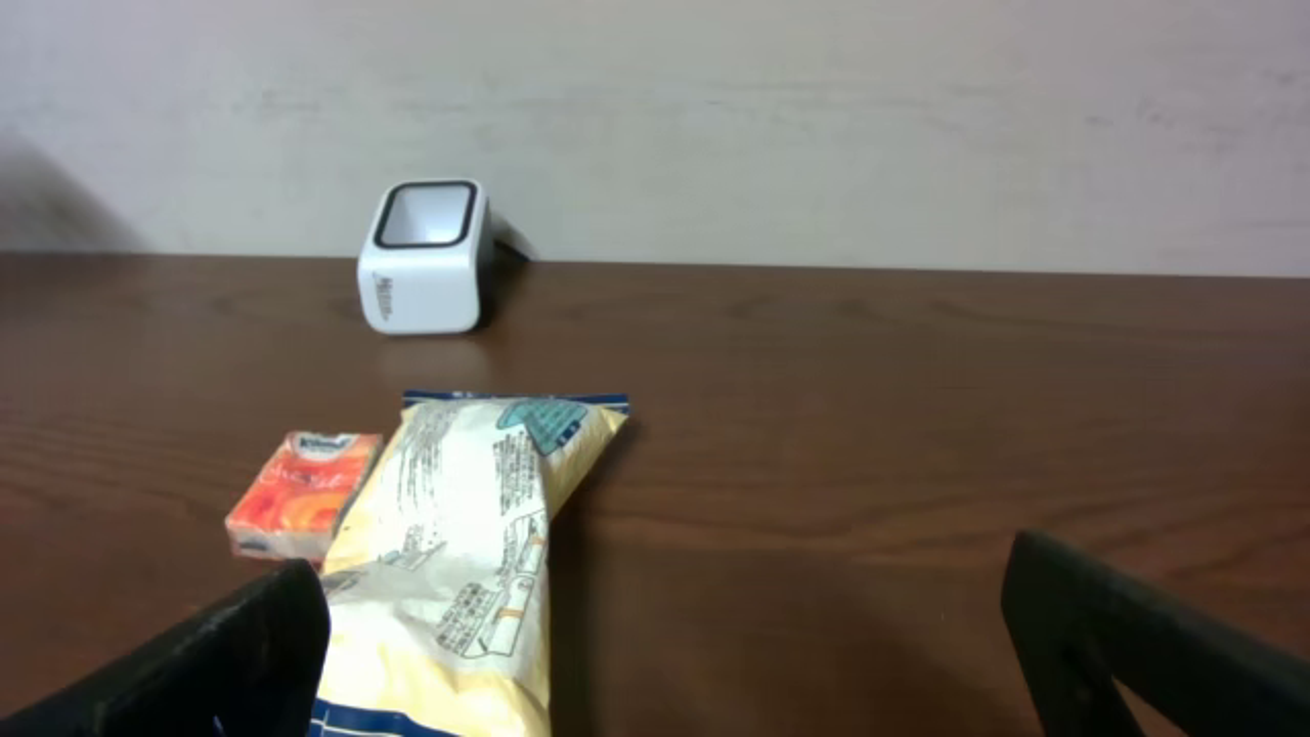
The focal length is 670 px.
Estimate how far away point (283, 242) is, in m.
0.630
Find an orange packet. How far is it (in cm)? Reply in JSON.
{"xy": [279, 521], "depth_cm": 30.0}
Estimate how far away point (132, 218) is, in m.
0.633
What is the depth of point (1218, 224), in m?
0.537
